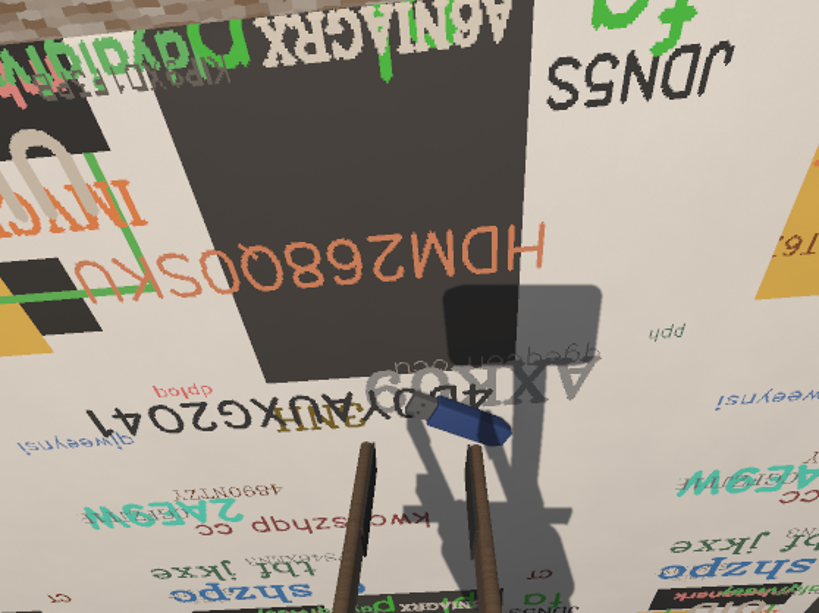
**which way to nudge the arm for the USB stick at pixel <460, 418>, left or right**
right

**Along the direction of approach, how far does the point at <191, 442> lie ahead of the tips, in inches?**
2.0 inches

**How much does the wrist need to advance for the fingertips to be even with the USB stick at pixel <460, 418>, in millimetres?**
47 millimetres

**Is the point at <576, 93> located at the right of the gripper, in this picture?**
yes

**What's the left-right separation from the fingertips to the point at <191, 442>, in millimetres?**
122 millimetres to the left

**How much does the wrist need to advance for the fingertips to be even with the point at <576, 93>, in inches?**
2.4 inches

